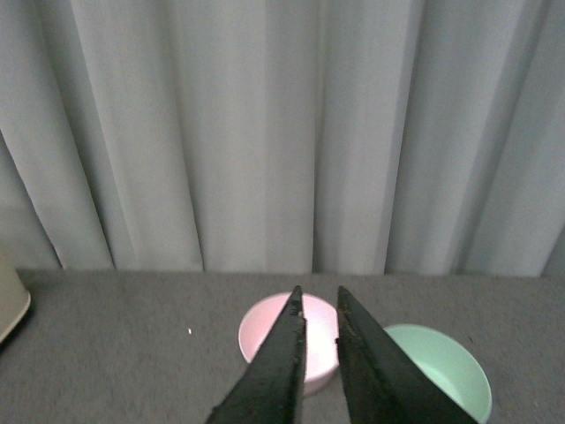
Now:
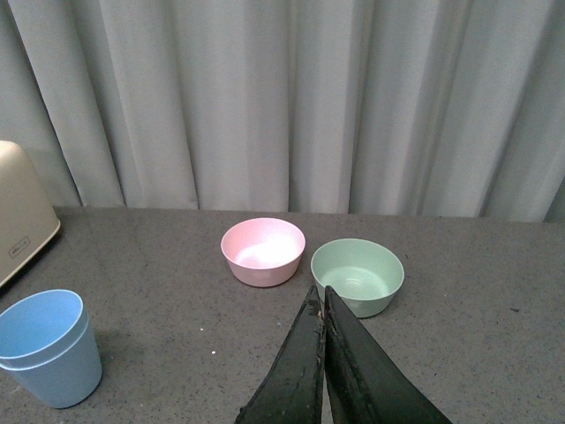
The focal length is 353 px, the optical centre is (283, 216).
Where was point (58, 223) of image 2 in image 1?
[28, 298]
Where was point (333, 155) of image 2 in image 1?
[370, 208]
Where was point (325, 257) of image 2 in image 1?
hidden
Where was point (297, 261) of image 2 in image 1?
hidden
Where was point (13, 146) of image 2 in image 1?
out of view
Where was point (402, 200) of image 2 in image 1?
[449, 257]
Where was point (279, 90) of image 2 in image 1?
[306, 133]
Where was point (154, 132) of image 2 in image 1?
[148, 184]
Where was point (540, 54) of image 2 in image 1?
out of view
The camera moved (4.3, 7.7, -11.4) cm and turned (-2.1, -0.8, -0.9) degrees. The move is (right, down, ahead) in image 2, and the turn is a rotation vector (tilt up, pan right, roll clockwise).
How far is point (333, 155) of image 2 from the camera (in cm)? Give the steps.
Match in image 1: (370, 208)
Lens distortion: small
Without the rotation = (370, 208) rotated by (2.1, 0.8, 0.9) degrees = (376, 196)
Parallax in x = 376 - 333 = 43 px
Pixels from centre = 376 - 283 = 93 px
Depth = (focal length * move right - pixels from centre * move ahead) / parallax = (353 * 4.3 - 93 * (-11.4)) / 43 = (1517.9 - (-1060.2)) / 43 = 2578.1 / 43 = 60.0 cm
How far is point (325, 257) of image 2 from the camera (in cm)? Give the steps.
Match in image 1: hidden, so can't triangulate
Depth by eye ~ 49.4 cm
